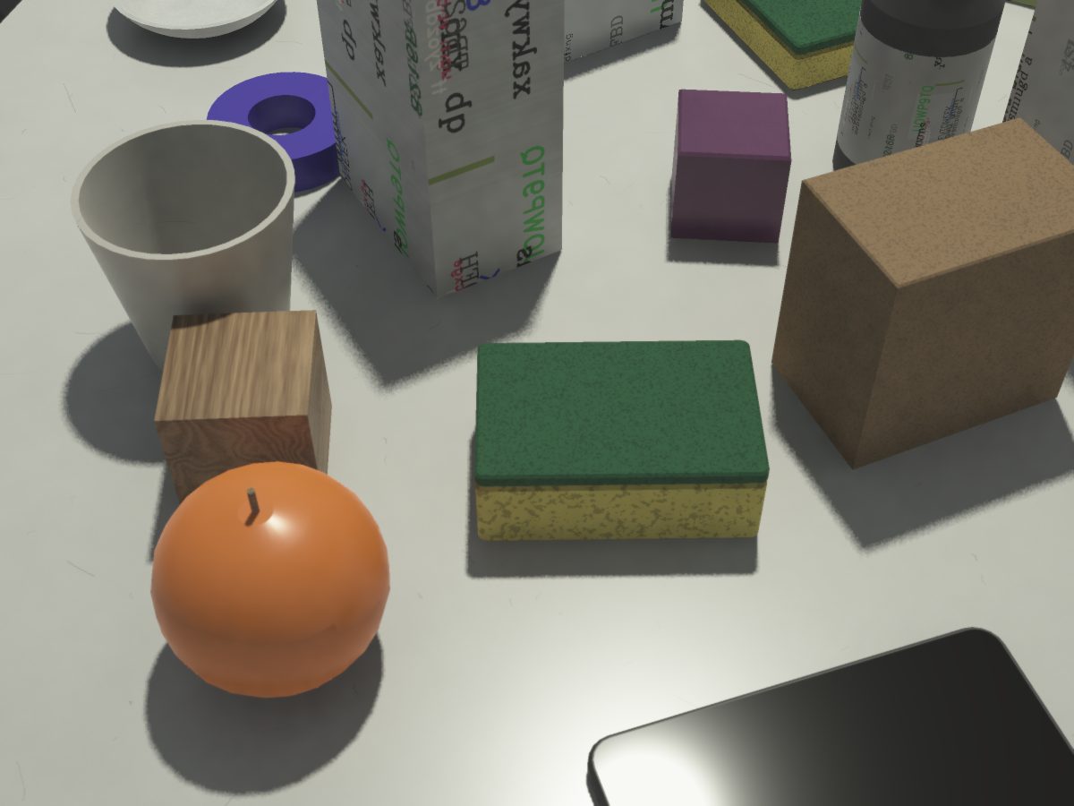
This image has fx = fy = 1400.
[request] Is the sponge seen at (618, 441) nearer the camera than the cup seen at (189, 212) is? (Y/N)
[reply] Y
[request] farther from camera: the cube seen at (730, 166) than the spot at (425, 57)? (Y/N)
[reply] Y
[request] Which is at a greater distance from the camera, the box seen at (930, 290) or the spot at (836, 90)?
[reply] spot at (836, 90)
